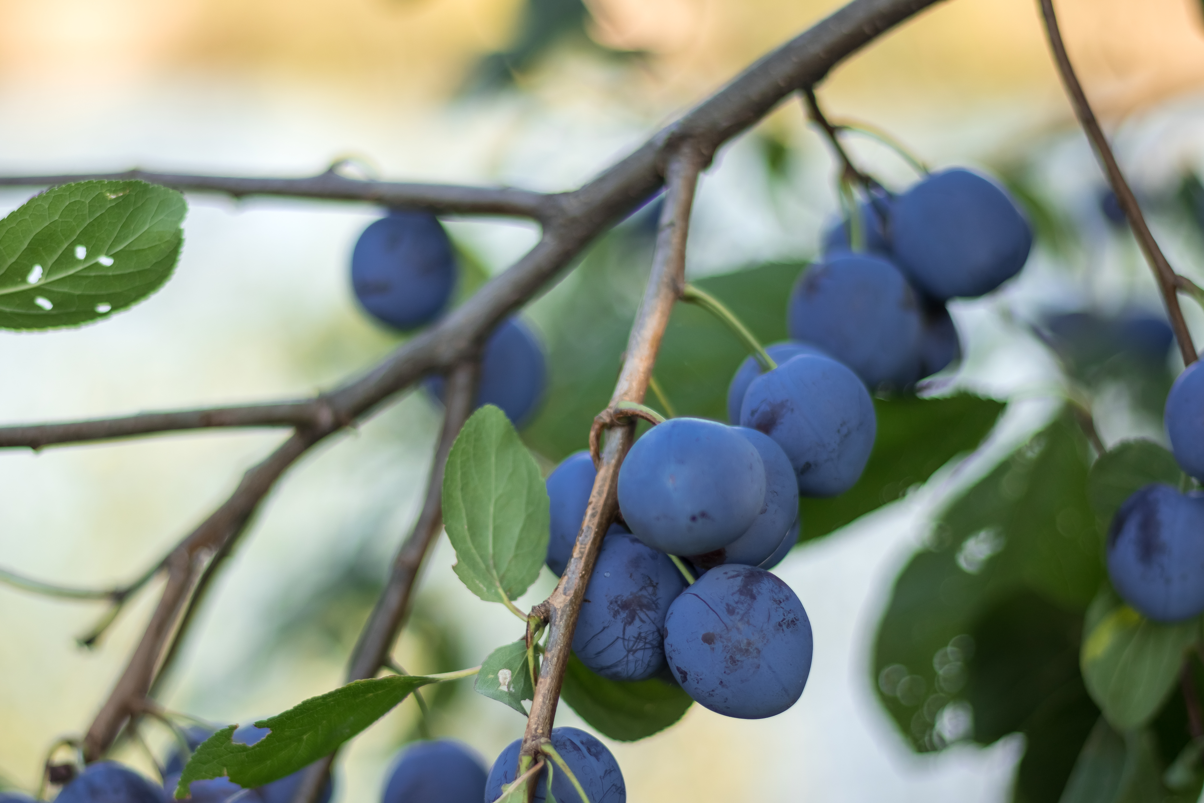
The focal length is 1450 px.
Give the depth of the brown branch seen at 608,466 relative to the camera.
9.0 inches.
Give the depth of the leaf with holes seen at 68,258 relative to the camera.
10.2 inches.
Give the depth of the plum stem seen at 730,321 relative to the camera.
10.0 inches.
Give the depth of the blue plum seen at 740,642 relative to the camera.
8.7 inches.
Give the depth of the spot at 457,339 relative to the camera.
12.3 inches.
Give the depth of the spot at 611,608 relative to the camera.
9.2 inches.
